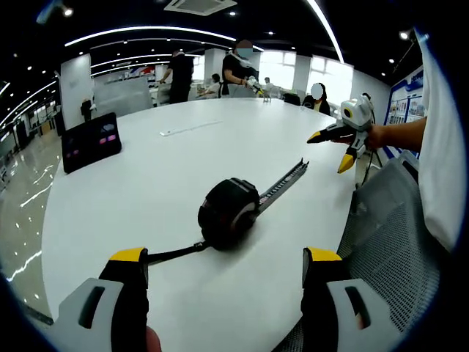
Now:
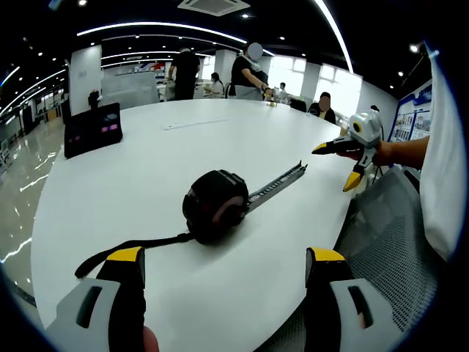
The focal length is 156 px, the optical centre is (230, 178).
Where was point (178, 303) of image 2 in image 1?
[203, 310]
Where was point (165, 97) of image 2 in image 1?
[158, 101]
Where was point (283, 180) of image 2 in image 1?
[287, 179]
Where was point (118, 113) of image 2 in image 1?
[115, 123]
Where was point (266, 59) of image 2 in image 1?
[255, 55]
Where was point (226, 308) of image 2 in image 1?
[249, 308]
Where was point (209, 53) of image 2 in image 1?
[199, 53]
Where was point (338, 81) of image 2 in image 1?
[329, 71]
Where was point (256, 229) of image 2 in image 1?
[268, 230]
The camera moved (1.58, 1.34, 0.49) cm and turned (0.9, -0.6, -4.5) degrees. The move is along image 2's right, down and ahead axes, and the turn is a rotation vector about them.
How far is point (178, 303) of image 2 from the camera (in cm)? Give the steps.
Match in image 1: (203, 310)
Lens distortion: too large to triangulate
Estimated depth ≈ 12.3 cm
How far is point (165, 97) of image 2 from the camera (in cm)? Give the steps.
Match in image 1: (158, 101)
Lens distortion: too large to triangulate
Estimated depth ≈ 253.3 cm
